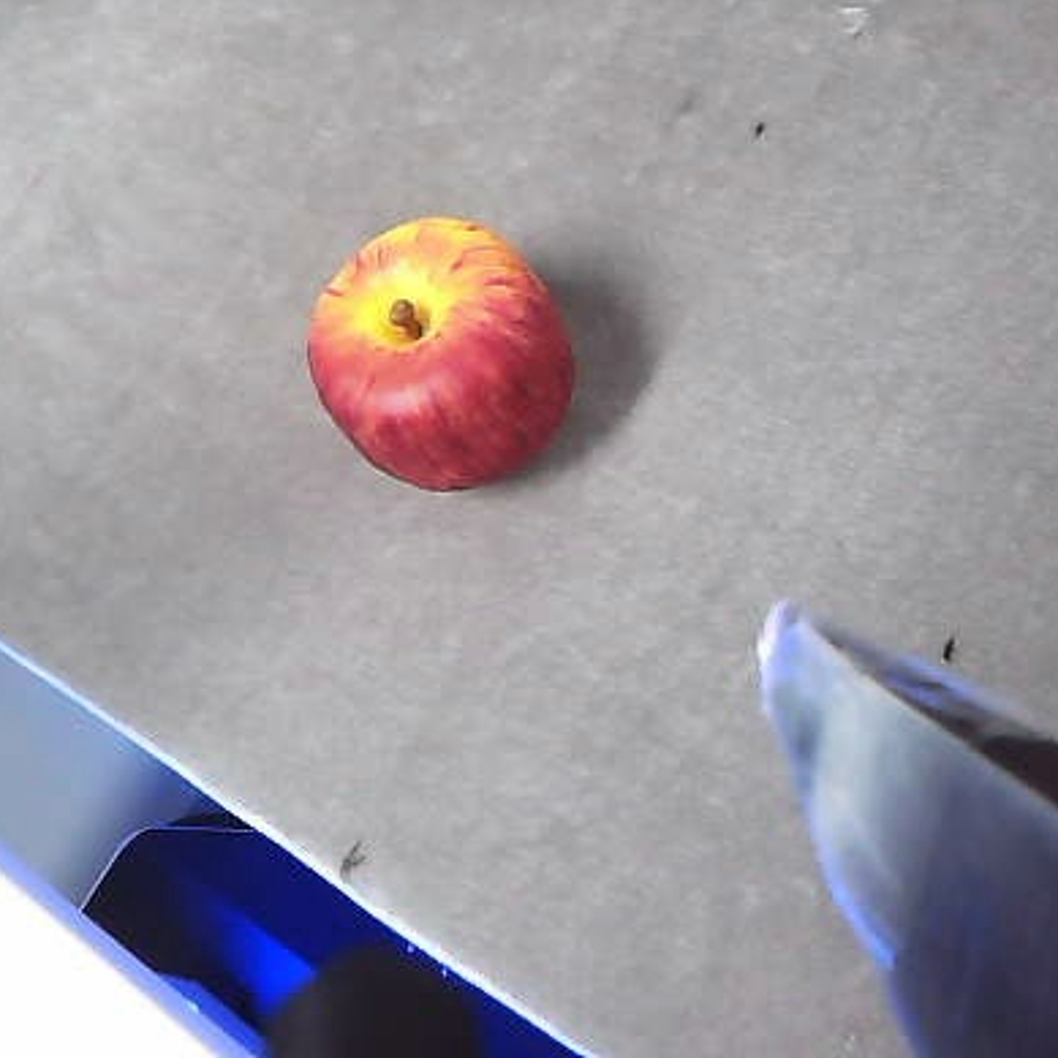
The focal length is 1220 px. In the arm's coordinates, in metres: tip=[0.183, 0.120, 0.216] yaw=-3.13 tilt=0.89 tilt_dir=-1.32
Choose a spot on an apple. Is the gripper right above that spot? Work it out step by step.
Apple: at (441, 349)
Spot straight below the gripper: (577, 877)
Gap right in the picture ≈ -0.017 m
Gap up in the picture ≈ 0.120 m
Picture right, in the arm's axes = (cos(yaw), sin(yaw)) = (cos(-3.13), sin(-3.13)) = (-1.000, -0.012)
Picture up, in the arm's axes = (-sin(yaw), cos(yaw)) = (0.012, -1.000)
Move = gap right × picture right + gap up × picture up = -0.017 × (-1.000, -0.012) + 0.120 × (0.012, -1.000) = (0.018, -0.120) m
Goal = tip + move = (0.183, 0.120) + (0.018, -0.120) = (0.201, 0.000) m
Distance to move = √(0.018² + (-0.120)²) = 0.121 m
Lined up (within 0.02 m)? 0.121 ≥ 0.02, so no
